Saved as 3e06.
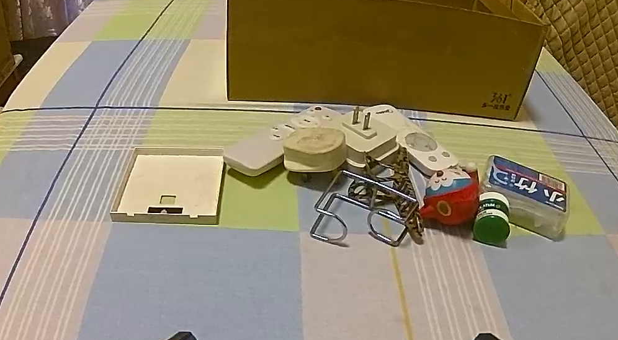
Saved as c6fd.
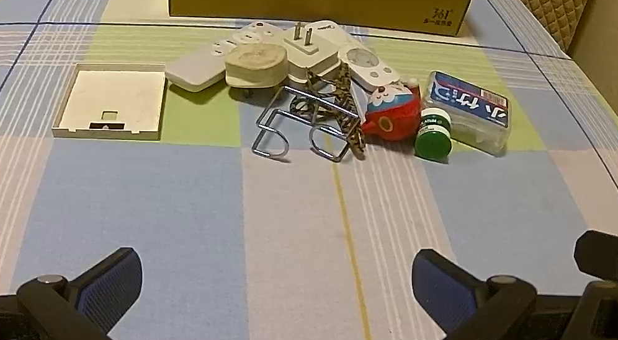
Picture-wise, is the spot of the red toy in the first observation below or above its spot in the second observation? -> below
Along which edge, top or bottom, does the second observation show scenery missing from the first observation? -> bottom
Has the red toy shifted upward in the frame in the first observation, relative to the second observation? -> no
